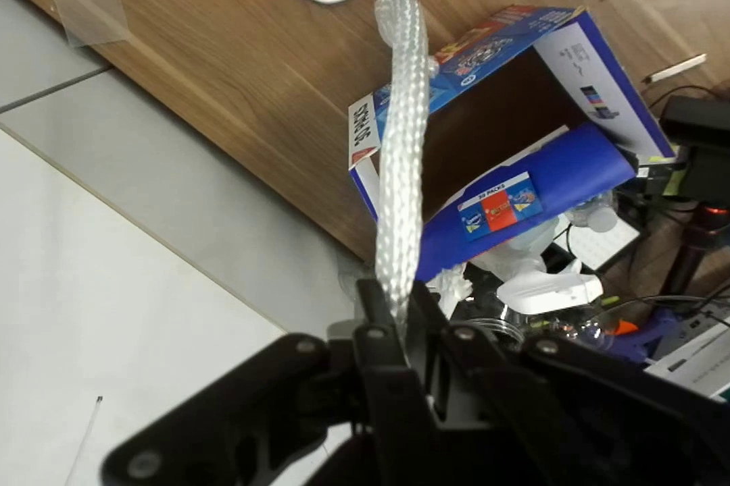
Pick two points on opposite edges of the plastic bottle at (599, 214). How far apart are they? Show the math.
Physical size ≈ 4.6 cm
Edges: (577, 226), (616, 206)
Size in pixels = √((616 - 577)² + (226 - 206)²) = 44 px
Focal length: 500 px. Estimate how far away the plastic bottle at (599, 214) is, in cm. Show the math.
Depth = focal length × physical size / size in pixels = 500 × 4.6 / 44 = 52.3 cm
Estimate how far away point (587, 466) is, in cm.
7.4
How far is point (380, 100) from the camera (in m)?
0.59
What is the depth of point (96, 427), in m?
0.37
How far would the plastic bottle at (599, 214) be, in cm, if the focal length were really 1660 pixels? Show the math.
Depth = focal length × physical size / size in pixels = 1660 × 4.6 / 44 = 173.5 cm
